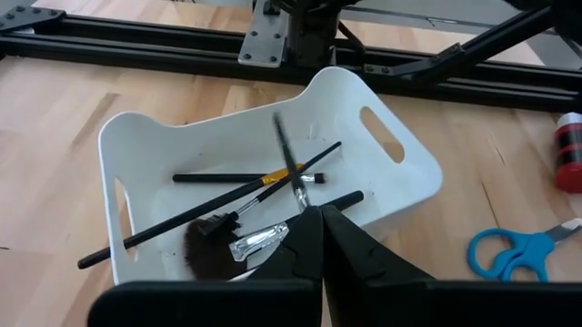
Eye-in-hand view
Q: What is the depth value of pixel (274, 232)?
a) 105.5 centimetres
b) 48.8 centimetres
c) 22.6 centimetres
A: c) 22.6 centimetres
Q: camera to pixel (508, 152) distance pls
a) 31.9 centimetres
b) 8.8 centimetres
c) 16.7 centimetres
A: a) 31.9 centimetres
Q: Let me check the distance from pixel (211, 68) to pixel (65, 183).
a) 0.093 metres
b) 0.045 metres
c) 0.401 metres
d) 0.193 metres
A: d) 0.193 metres
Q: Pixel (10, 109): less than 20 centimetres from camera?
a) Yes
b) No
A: b) No
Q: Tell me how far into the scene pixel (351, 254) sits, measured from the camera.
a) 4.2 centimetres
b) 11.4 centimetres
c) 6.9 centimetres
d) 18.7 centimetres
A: c) 6.9 centimetres
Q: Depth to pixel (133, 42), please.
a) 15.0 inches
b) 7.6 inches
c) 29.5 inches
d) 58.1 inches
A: a) 15.0 inches
